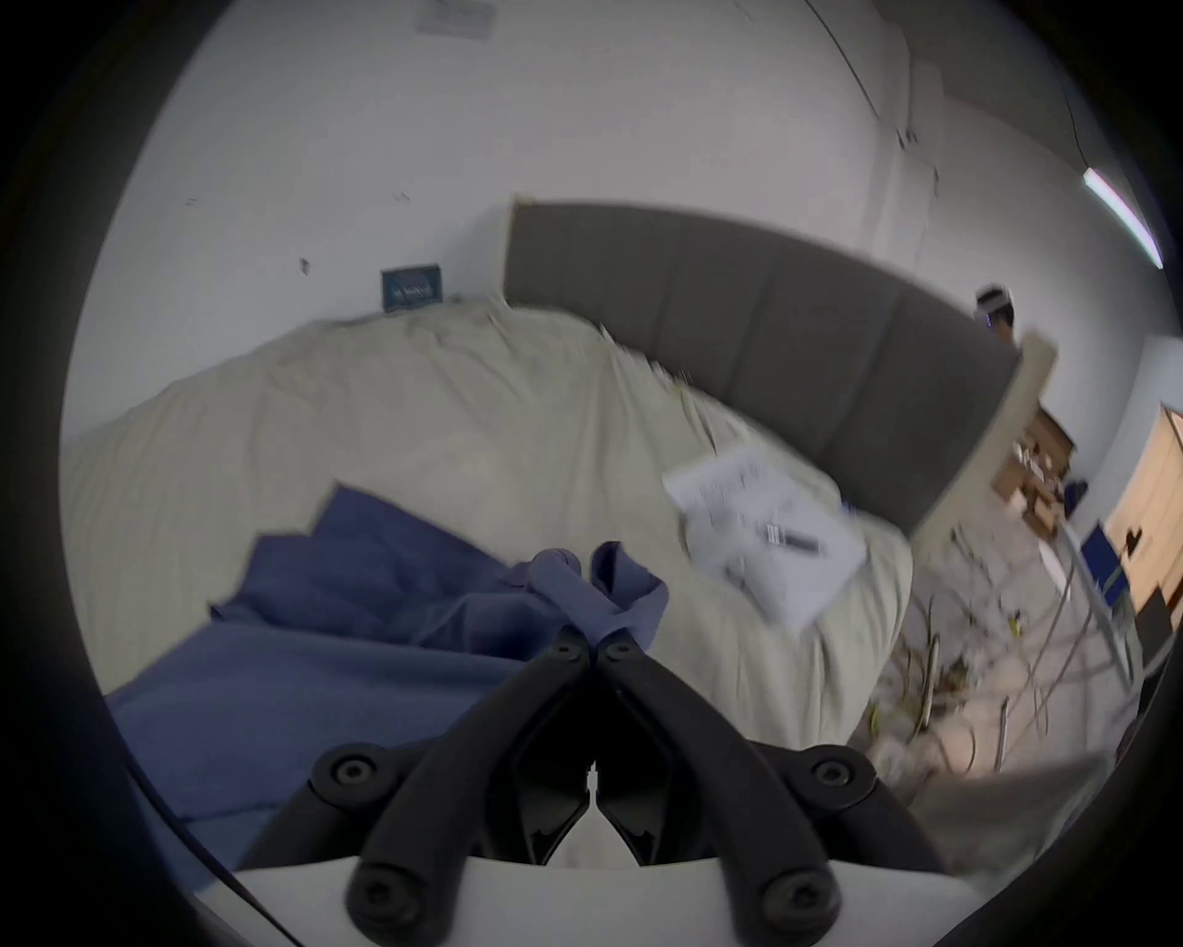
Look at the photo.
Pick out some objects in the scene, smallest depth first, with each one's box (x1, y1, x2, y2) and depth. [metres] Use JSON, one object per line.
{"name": "white paper sheet", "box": [664, 444, 867, 633], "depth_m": 0.275}
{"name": "gray upholstered headboard", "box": [504, 203, 1020, 535], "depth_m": 0.288}
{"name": "black marker", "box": [762, 523, 824, 555], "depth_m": 0.318}
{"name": "dark blue box", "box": [381, 264, 442, 313], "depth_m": 0.833}

